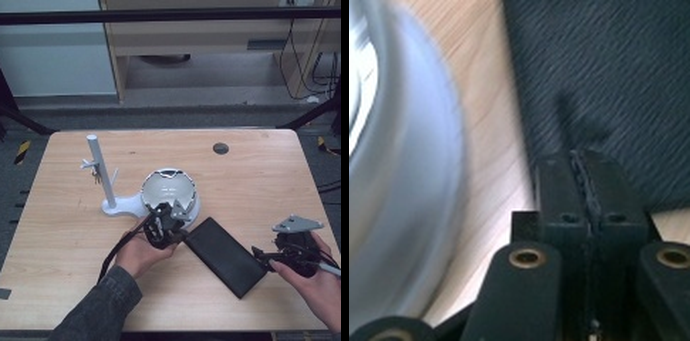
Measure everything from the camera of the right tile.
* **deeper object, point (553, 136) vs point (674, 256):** point (553, 136)
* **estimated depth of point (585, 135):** 14.1 cm
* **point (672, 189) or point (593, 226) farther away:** point (672, 189)
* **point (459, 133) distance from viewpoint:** 14.4 cm
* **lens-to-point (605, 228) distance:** 7.7 cm
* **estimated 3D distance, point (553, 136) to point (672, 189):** 4.1 cm
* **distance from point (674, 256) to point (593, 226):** 1.5 cm
